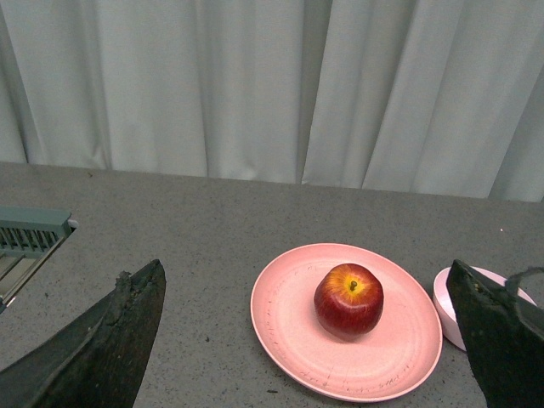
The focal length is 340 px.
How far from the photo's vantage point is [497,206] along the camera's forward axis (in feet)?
2.280

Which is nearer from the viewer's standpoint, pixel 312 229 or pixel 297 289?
pixel 297 289

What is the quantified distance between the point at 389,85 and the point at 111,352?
0.645m

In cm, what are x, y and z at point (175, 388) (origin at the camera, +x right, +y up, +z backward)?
(-9.9, -18.6, -35.0)

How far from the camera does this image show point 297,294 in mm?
454

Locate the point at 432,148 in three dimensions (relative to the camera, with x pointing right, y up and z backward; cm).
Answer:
(32.0, 12.1, -67.0)

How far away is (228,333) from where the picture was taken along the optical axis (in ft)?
1.335

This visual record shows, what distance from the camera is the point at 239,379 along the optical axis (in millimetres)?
361

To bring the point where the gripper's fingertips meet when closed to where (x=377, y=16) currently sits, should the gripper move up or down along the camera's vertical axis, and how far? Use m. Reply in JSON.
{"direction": "up", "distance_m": 0.333}

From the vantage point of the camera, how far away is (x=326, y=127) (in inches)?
25.70

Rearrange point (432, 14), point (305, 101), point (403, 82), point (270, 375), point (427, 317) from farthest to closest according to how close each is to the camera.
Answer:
point (305, 101)
point (403, 82)
point (432, 14)
point (427, 317)
point (270, 375)

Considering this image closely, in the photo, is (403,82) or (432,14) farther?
(403,82)

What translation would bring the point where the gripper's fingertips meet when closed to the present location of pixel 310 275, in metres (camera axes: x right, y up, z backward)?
(0.045, -0.076, -0.379)

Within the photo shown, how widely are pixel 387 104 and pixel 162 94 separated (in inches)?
16.64

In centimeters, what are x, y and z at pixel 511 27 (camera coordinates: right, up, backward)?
(38.6, 29.2, -54.2)

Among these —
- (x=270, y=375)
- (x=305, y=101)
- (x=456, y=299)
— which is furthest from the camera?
(x=305, y=101)

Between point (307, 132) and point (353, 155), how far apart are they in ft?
0.347

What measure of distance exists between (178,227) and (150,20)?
0.356 metres

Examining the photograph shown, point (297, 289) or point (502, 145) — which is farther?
point (502, 145)

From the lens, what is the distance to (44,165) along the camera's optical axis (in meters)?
0.751

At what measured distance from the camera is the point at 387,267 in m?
0.483

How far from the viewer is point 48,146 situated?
0.724m

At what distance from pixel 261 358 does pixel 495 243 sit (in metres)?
0.466

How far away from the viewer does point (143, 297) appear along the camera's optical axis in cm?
8.2

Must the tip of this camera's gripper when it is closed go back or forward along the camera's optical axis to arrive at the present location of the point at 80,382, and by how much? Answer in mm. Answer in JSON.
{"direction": "back", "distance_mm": 39}

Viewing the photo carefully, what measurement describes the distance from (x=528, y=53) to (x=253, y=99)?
46.9cm

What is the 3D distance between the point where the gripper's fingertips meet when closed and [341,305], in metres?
0.287
